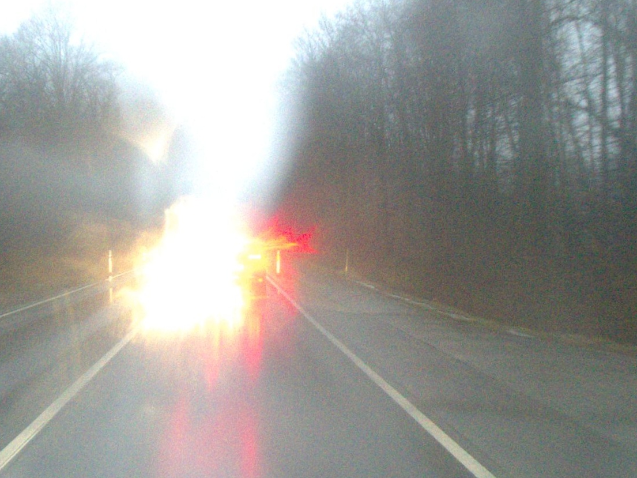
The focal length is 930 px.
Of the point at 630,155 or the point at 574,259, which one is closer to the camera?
the point at 630,155

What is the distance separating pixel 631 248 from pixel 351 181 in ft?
134

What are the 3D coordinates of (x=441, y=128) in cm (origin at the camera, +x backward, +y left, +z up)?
(-3275, -426, 366)

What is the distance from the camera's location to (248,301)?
2396 centimetres

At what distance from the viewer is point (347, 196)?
205ft

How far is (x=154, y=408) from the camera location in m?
8.37

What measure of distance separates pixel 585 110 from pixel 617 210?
3.42 m

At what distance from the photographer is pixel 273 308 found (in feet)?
78.6

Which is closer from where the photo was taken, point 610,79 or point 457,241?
point 610,79

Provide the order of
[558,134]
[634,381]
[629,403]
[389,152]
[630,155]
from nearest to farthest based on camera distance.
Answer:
[629,403] → [634,381] → [630,155] → [558,134] → [389,152]

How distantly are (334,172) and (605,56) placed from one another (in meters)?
37.5

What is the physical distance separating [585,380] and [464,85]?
2036cm

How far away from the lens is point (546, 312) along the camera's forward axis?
27158 millimetres

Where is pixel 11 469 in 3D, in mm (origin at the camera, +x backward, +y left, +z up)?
(-6236, 2101, -1505)

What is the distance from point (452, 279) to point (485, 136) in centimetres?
698

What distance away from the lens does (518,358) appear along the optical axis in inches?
552

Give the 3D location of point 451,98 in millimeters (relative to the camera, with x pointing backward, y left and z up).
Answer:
(-31101, -4369, 4417)

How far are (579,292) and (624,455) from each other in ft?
54.4

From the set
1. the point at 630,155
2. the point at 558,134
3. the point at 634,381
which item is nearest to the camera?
the point at 634,381

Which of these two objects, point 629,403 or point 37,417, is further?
point 629,403

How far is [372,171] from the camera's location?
54.7 meters

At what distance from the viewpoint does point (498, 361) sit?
13.7 metres

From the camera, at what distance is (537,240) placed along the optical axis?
28965 millimetres
